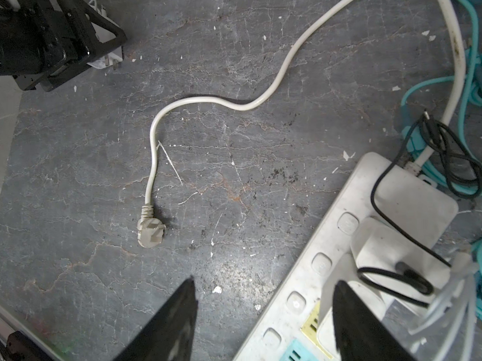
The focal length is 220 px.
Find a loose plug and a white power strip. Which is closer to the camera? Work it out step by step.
Loose plug: at (150, 232), depth ≈ 27.3 cm
White power strip: at (308, 294), depth ≈ 20.1 cm
Comparison: 20.1 < 27.3
Closer to the camera: white power strip
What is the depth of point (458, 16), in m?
0.203
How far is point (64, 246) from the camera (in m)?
0.353
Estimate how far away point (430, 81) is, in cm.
19.8
